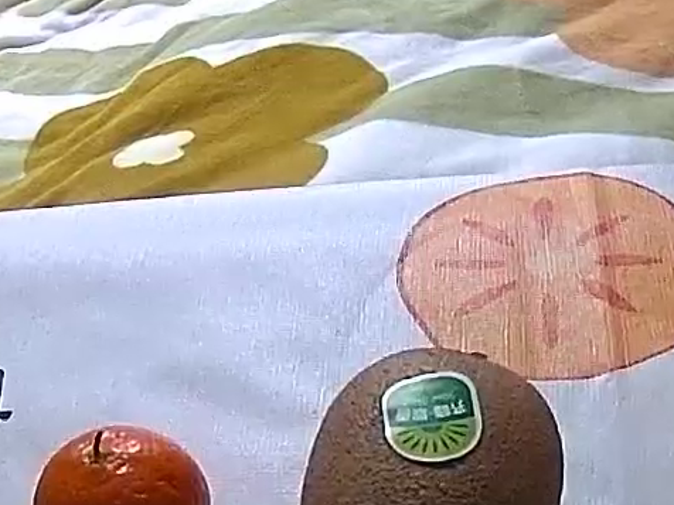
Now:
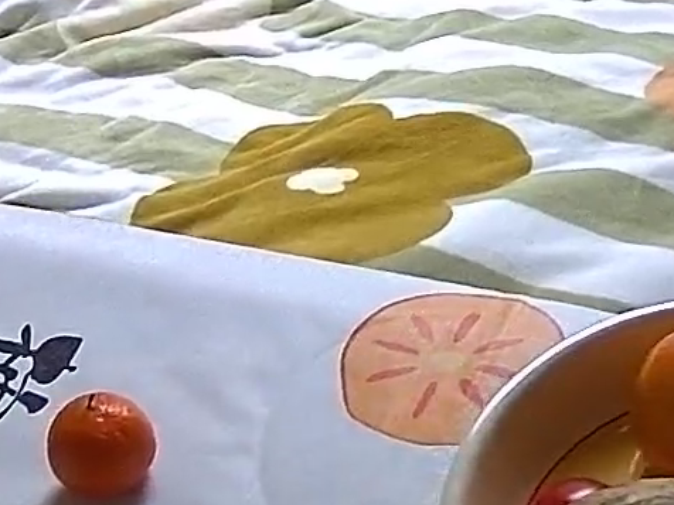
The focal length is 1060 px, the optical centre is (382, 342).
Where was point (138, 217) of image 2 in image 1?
out of view
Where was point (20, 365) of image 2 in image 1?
out of view
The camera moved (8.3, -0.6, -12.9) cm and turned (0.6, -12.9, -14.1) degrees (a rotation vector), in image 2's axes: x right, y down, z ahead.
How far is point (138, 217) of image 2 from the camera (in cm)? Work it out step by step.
Same point in image 1: out of view, so can't triangulate
Depth ≈ 81.8 cm
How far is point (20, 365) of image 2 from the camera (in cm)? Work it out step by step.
Same point in image 1: out of view, so can't triangulate
Depth ≈ 40.9 cm
